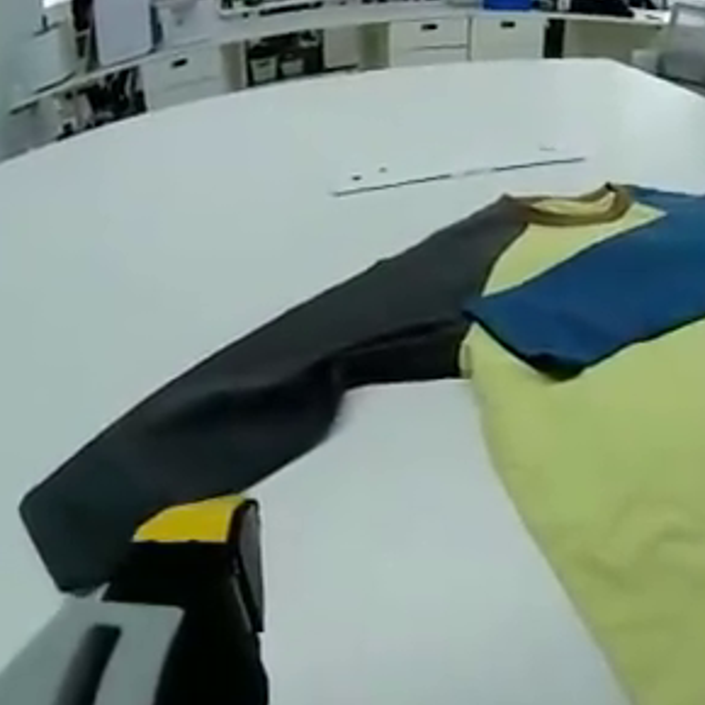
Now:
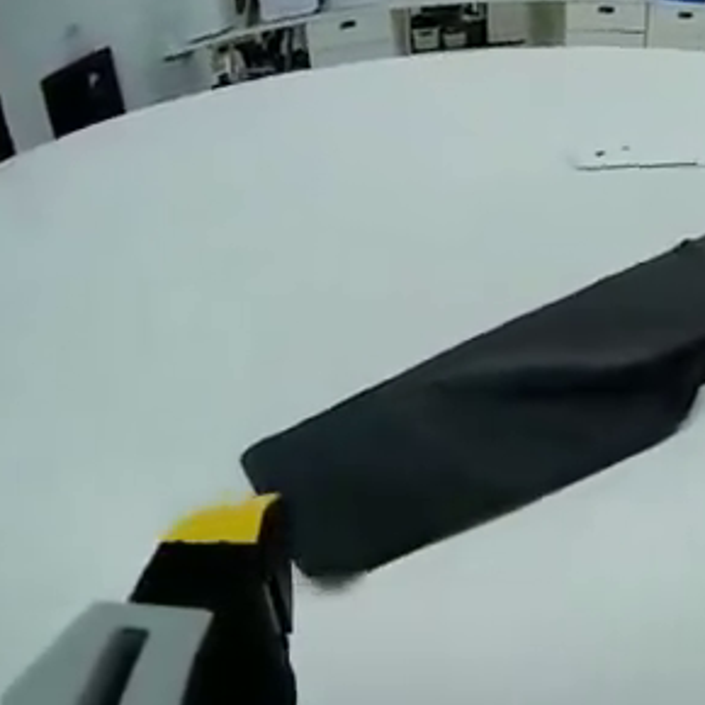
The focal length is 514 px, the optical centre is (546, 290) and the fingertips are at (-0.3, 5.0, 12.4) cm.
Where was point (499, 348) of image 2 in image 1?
[189, 382]
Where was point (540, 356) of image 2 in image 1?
[215, 384]
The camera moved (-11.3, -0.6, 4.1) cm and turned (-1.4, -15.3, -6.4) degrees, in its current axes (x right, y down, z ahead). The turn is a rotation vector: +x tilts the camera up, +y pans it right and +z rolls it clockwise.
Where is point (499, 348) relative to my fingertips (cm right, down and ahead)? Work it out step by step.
Match in image 1: (189, 382)
Lens distortion: too large to triangulate
Estimated depth ~ 28.8 cm
Right of the camera = (x - centre x) * depth / focal length = (499 - 546) * 28.8 / 514 = -2.6 cm
Down from the camera = (y - centre y) * depth / focal length = (348 - 290) * 28.8 / 514 = 3.2 cm
From the fingertips = (right, down, depth) - fingertips = (-2.6, 3.2, 28.8) - (-0.3, 5.0, 12.4) = (-2.3, -1.8, 16.4) cm
Between the fingers? no
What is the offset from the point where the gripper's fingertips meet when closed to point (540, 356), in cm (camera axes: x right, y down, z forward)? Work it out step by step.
Match in image 1: (215, 384)
Lens distortion: too large to triangulate
Estimated depth ~ 27.9 cm
Right of the camera = (x - centre x) * depth / focal length = (540 - 546) * 27.9 / 514 = -0.3 cm
Down from the camera = (y - centre y) * depth / focal length = (356 - 290) * 27.9 / 514 = 3.6 cm
From the fingertips = (right, down, depth) - fingertips = (-0.3, 3.6, 27.9) - (-0.3, 5.0, 12.4) = (0.0, -1.4, 15.5) cm
Between the fingers? no
